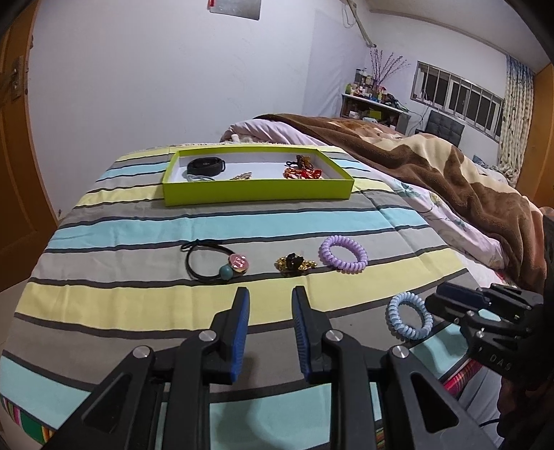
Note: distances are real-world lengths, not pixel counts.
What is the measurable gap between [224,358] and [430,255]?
0.29 meters

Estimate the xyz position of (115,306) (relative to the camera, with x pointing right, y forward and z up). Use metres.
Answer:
(-0.138, 0.144, -0.068)

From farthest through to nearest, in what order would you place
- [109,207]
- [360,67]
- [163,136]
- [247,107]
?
[360,67], [247,107], [163,136], [109,207]

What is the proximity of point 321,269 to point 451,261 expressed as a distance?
0.21 m

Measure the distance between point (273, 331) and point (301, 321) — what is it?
0.264ft

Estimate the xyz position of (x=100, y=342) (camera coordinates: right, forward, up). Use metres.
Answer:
(-0.137, 0.112, -0.090)

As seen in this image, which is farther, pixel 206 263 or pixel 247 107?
pixel 247 107

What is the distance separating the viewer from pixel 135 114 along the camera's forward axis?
37.24 inches

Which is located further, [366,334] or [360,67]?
[360,67]

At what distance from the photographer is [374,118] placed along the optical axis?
2171 millimetres

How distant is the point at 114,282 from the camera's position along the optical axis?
0.16m

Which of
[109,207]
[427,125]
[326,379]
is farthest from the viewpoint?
[427,125]

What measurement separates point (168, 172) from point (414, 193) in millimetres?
580

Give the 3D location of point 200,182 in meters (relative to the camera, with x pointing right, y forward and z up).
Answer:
(-0.094, 0.261, 0.054)

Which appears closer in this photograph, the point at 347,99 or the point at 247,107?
the point at 247,107

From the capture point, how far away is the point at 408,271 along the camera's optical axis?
225 millimetres

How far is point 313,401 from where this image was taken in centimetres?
11.0

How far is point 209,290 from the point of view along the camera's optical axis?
0.18 metres

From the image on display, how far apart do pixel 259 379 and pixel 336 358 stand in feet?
0.28

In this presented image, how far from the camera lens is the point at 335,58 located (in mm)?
1763

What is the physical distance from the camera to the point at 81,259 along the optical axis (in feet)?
0.57

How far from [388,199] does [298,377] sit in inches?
12.92

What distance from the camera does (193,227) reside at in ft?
0.79
